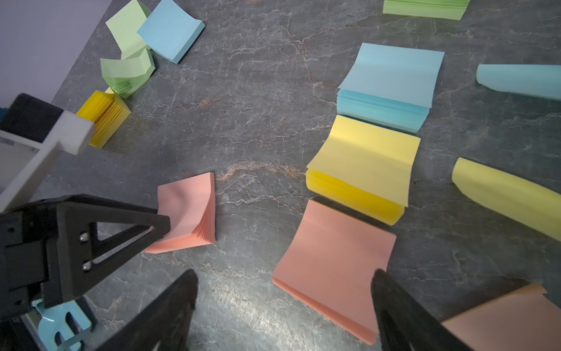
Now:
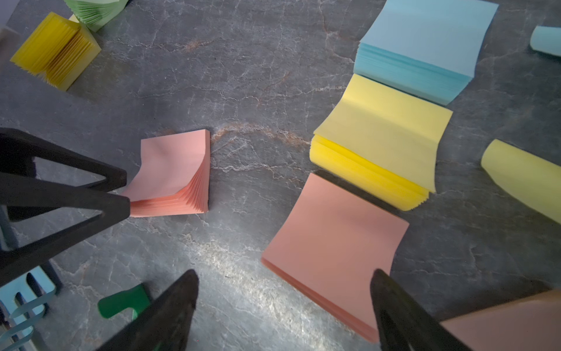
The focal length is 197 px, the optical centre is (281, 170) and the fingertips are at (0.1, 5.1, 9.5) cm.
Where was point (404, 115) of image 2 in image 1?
[381, 145]
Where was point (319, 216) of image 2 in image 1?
[320, 237]
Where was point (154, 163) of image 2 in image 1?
[171, 204]
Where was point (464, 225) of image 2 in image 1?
[446, 234]
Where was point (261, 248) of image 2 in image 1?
[272, 270]
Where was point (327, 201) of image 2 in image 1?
[326, 223]
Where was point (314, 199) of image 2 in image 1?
[315, 222]
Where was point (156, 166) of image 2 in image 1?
[172, 207]
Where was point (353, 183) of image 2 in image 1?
[346, 205]
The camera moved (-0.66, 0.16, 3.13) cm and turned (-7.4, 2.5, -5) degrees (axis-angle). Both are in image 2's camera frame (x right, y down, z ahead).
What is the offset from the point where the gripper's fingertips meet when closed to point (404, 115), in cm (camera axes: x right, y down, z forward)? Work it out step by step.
Same point in image 1: (381, 145)
Lens distortion: small
Without the rotation = (381, 145) rotated by (7.4, -2.5, 5) degrees = (375, 128)
Shift in x = 375 − 404 = -29 px
Pixels from centre = 375 − 281 = 94 px
Depth = (focal length × move right − pixels from centre × move ahead) ÷ shift = (197 × (-0.66) − 94 × 3.13) ÷ (-29) = (-130.02 − 294.22) ÷ (-29) = -424.24 ÷ (-29) = 14.6 cm
Right of the camera ≈ 9.1 cm
Down from the camera ≈ -3.8 cm
From the fingertips = (right, down, depth) − fingertips = (9.1, -3.8, 14.6) − (0.1, 5.1, 9.5) = (9.0, -8.9, 5.1) cm
Is that point where the fingertips would close? no
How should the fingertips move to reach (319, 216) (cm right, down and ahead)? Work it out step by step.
Same point in image 1: (320, 237)
Lens distortion: small, but non-square pixels can throw off triangulation
Estimated depth ≈ 15.1 cm
Right of the camera ≈ 2.9 cm
Down from the camera ≈ 3.3 cm
From the fingertips = (right, down, depth) − fingertips = (2.9, 3.3, 15.1) − (0.1, 5.1, 9.5) = (2.8, -1.8, 5.6) cm
Is that point where the fingertips would close? no
